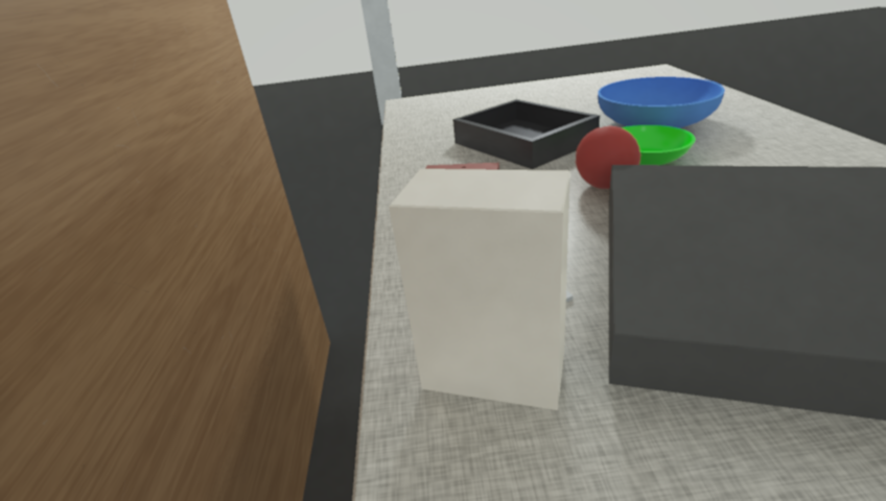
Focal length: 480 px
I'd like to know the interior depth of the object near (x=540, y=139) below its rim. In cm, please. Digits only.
3
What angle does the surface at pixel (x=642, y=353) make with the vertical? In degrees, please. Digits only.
0
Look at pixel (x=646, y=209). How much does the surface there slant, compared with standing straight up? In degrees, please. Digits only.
90
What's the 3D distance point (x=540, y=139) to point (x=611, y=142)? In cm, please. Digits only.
11
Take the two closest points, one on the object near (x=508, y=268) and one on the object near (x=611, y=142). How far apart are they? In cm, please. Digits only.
24
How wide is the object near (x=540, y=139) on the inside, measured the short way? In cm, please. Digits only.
11
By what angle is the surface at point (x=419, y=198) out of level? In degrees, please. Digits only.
0
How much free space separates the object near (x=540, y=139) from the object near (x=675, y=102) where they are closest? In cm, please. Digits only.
2
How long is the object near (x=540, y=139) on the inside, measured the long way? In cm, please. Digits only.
14
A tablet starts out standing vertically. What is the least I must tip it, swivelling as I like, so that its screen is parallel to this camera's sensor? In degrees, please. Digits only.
31
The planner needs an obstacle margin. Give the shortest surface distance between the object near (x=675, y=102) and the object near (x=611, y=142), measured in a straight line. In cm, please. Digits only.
11
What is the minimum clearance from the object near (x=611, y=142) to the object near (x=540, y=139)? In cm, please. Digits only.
6
